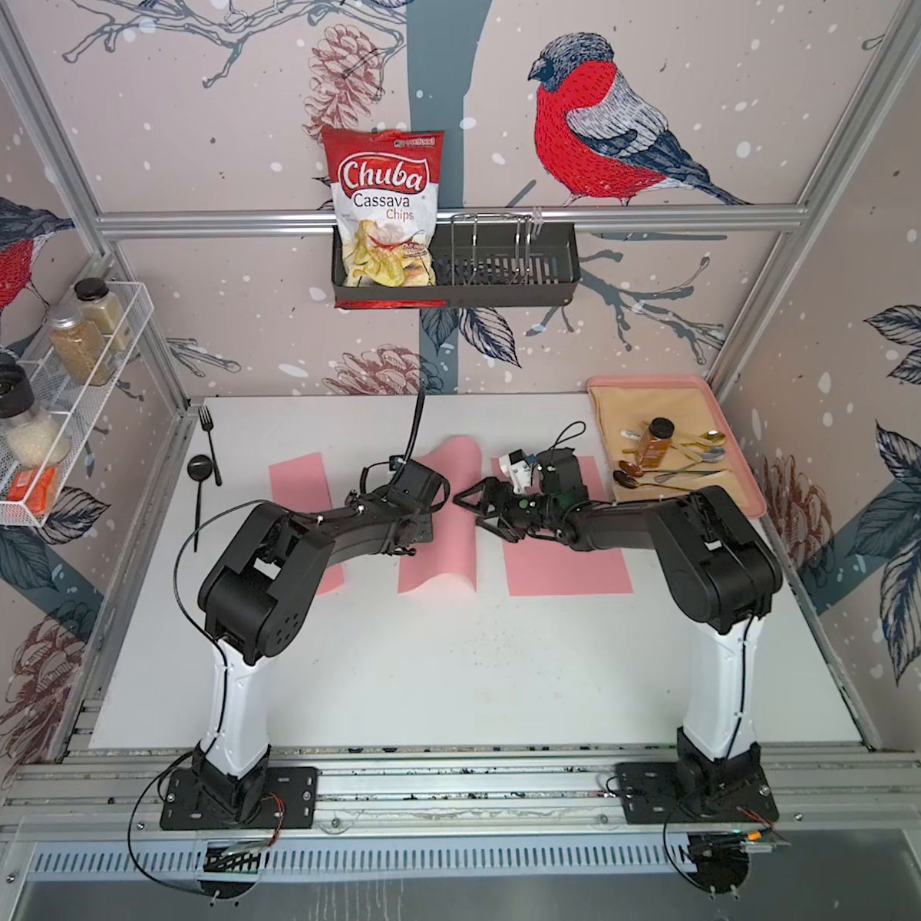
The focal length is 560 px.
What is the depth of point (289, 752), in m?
0.806
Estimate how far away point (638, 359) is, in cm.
122.0
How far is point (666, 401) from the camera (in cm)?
120.6
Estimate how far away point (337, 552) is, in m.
0.564
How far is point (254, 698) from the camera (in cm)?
58.9
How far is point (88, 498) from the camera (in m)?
0.957
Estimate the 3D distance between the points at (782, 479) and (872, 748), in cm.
44.4
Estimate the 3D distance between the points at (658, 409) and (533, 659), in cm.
61.3
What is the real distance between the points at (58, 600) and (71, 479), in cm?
27.8
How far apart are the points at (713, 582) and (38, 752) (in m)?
0.943
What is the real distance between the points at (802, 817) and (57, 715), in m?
1.066
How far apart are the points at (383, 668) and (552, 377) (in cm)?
72.6
